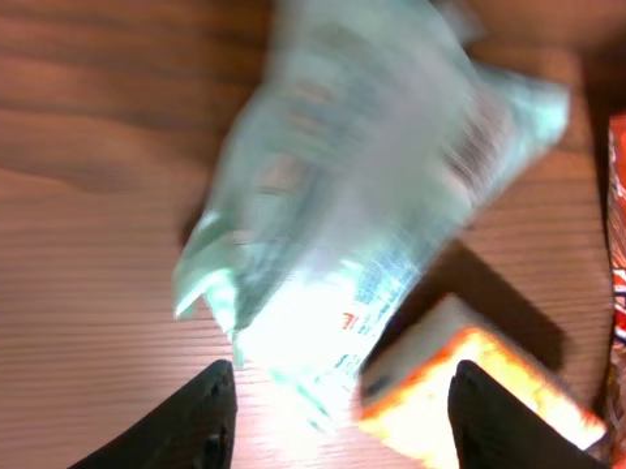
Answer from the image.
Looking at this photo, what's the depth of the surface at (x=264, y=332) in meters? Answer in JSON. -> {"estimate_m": 0.105}
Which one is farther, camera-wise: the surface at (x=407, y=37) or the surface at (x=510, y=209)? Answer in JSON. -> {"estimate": "surface at (x=510, y=209)"}
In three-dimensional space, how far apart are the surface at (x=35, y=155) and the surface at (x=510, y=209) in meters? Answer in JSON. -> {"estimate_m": 0.155}
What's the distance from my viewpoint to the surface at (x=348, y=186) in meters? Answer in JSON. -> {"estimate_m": 0.100}
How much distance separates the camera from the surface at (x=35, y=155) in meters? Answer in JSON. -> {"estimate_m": 0.133}
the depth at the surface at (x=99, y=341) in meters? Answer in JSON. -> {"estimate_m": 0.156}
